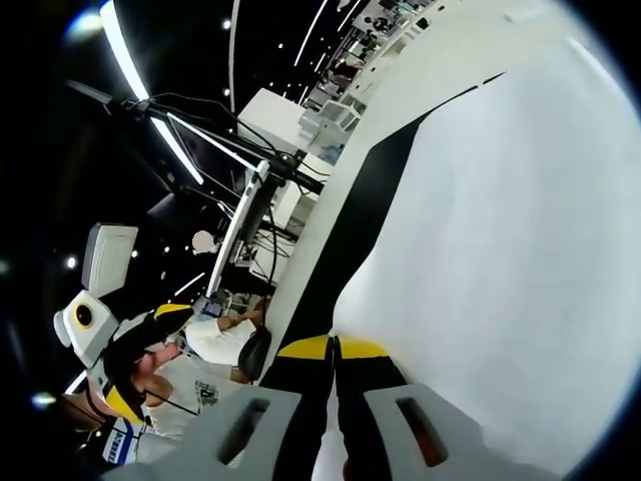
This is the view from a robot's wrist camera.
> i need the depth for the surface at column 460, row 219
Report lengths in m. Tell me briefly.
Approximately 0.084m.
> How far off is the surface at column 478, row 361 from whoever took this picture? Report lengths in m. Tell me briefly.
0.047m or so.
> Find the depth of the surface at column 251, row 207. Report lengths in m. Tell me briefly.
Maybe 0.379m.
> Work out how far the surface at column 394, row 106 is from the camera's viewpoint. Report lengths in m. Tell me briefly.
Roughly 0.264m.
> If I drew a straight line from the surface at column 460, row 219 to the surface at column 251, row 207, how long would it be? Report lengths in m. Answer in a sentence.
It comes to 0.365m.
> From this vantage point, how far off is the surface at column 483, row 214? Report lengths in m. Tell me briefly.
About 0.071m.
